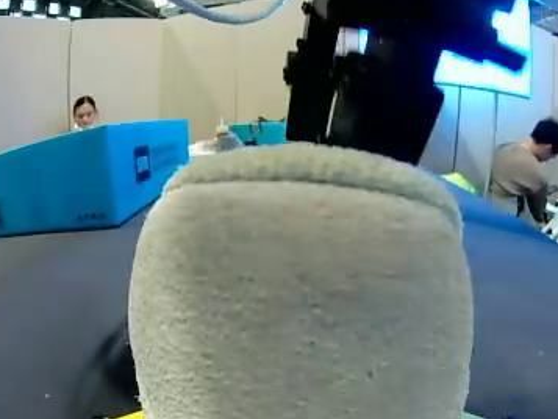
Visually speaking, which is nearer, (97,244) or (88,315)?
(88,315)

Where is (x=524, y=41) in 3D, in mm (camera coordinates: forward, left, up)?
(1282, -1285, 1029)

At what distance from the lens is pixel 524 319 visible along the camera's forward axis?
0.640ft

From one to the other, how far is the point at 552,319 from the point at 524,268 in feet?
0.35

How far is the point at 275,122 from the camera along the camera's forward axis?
1737 mm

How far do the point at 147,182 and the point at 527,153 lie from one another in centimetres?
182.4

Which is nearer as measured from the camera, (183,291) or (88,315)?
(183,291)

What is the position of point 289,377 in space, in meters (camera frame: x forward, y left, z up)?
(0.040, -0.001, -0.022)

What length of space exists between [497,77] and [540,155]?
492 millimetres

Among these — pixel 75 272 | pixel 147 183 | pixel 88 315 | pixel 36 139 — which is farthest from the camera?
pixel 36 139

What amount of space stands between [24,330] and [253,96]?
240.1cm

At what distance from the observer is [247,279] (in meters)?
0.04

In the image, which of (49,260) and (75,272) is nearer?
(75,272)

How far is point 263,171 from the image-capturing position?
0.05 metres

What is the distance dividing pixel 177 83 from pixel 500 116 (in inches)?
95.63

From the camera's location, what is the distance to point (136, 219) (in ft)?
1.49

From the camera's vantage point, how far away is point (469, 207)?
0.53 metres

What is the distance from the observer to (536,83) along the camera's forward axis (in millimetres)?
1815

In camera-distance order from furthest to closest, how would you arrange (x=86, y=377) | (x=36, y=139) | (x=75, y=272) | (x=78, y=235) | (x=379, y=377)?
(x=36, y=139), (x=78, y=235), (x=75, y=272), (x=86, y=377), (x=379, y=377)

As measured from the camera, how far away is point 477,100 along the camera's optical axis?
188.1 cm

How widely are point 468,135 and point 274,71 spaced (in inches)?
56.37

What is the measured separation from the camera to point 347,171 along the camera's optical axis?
1.81 inches

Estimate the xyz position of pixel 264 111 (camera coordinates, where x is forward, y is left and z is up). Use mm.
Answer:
(2403, 111, 735)
